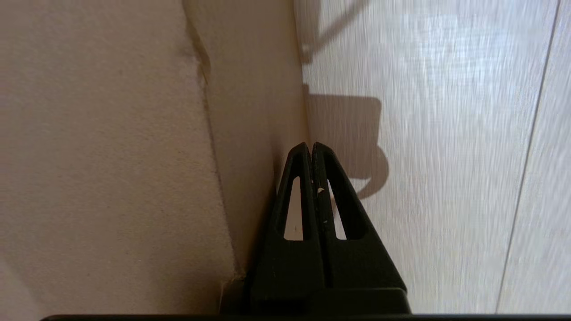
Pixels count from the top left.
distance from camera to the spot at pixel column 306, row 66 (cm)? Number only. 18
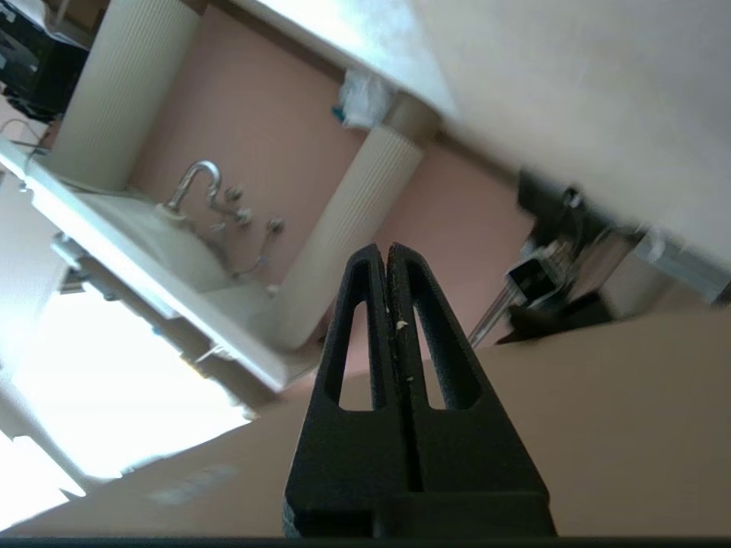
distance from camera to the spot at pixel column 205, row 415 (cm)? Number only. 186
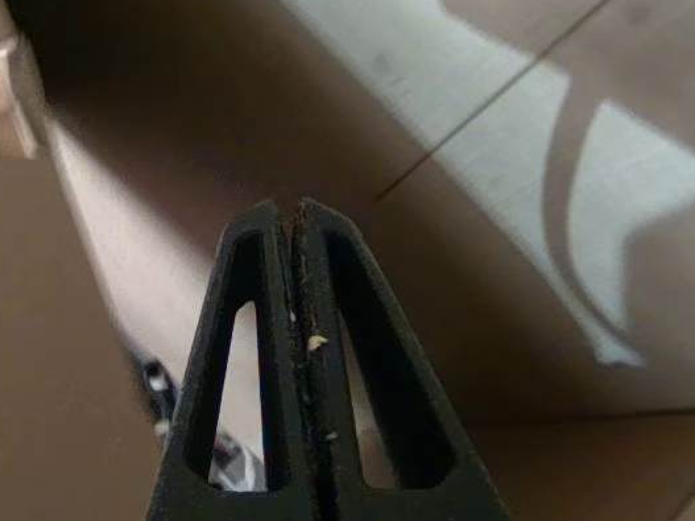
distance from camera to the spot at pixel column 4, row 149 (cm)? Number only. 16
